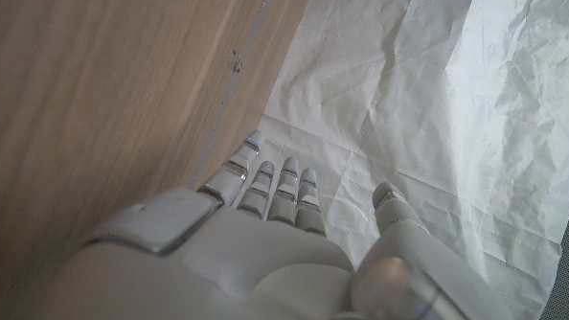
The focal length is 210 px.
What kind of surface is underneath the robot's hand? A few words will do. A crinkled white sheet
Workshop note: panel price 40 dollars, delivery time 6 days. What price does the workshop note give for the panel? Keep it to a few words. 40 dollars
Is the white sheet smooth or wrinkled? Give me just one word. Wrinkled
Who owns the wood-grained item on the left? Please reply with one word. Unknown
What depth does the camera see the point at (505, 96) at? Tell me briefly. The depth of the point at (505, 96) is 20.2 inches.
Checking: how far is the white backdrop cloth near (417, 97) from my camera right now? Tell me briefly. The depth of the white backdrop cloth near (417, 97) is 18.8 inches.
